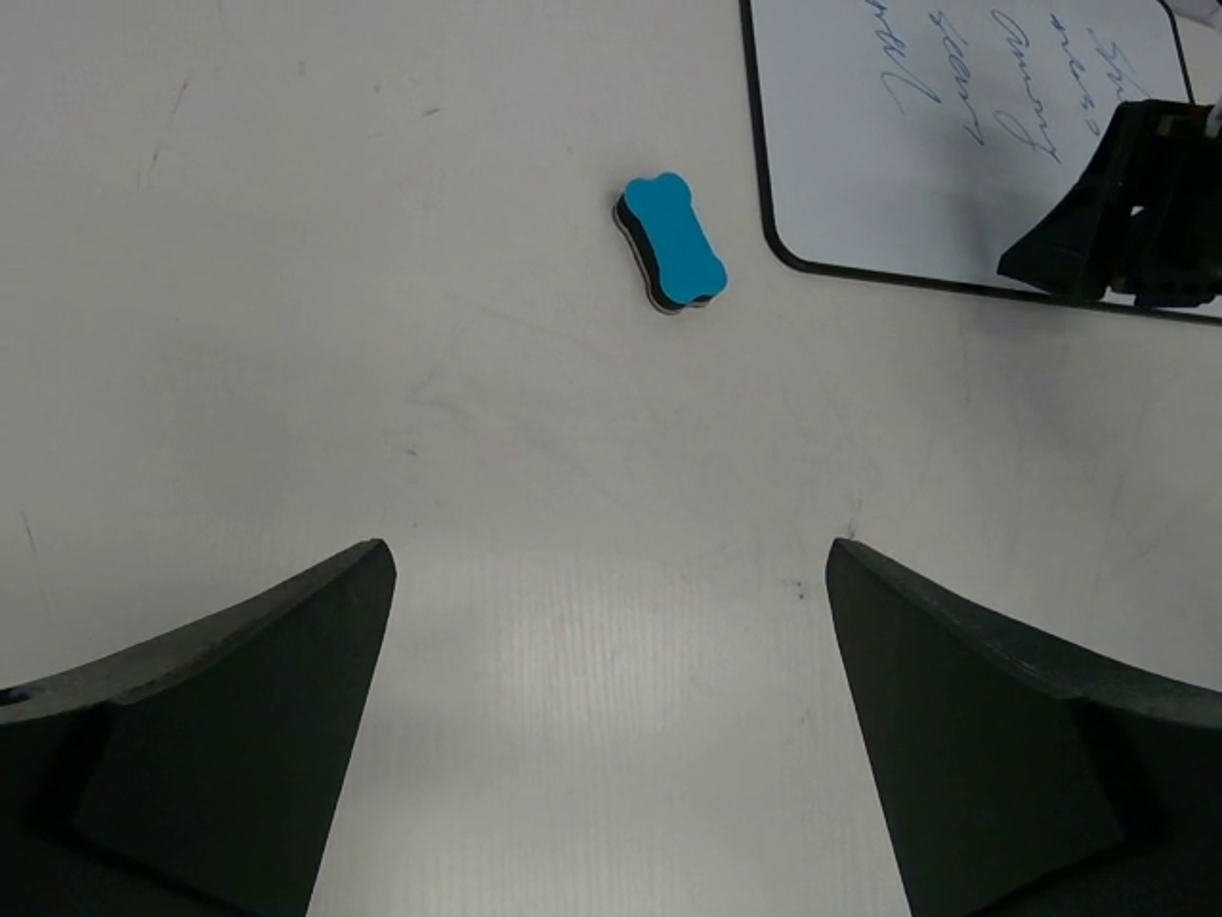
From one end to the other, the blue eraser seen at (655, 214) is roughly 7.6 cm.
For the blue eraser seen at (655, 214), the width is 3.8 cm.
